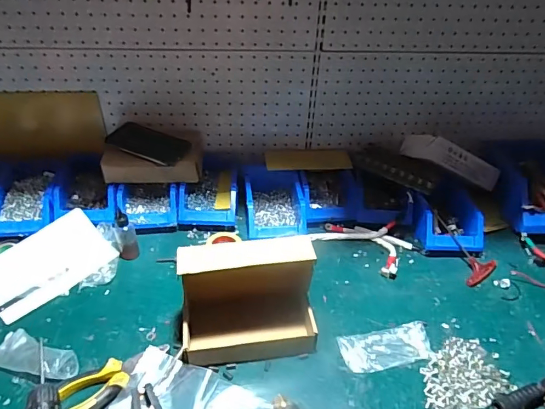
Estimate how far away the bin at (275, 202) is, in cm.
87.2
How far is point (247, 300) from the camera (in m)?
0.59
